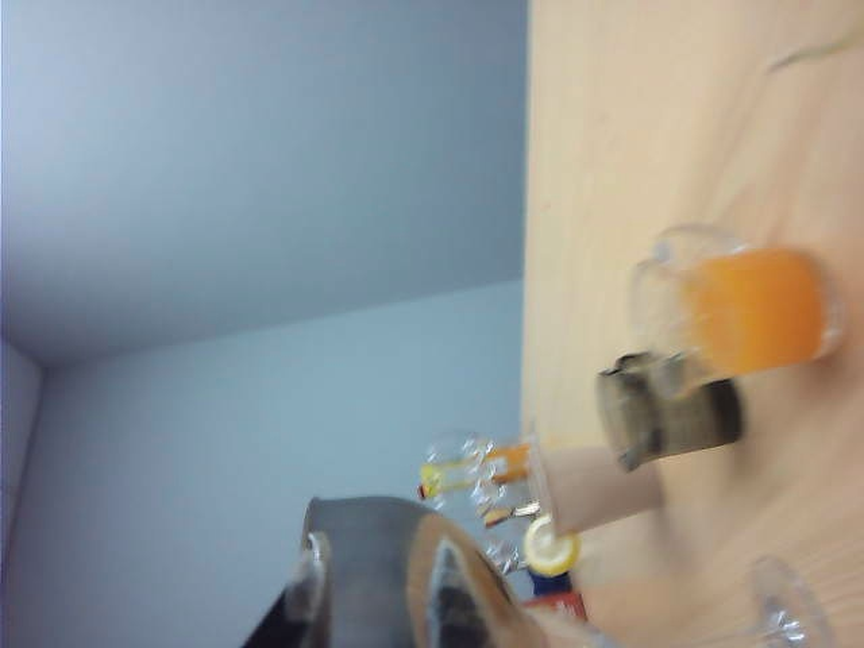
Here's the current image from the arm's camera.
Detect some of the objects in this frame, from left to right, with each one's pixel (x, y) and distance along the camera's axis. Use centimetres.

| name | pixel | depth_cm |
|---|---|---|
| clear wine glass | [467, 473] | 116.8 |
| clear wine glass | [502, 552] | 106.1 |
| beige cup | [582, 489] | 48.0 |
| dark glass cup | [641, 424] | 33.7 |
| glass of orange juice | [713, 305] | 24.3 |
| clear wine glass | [789, 616] | 32.0 |

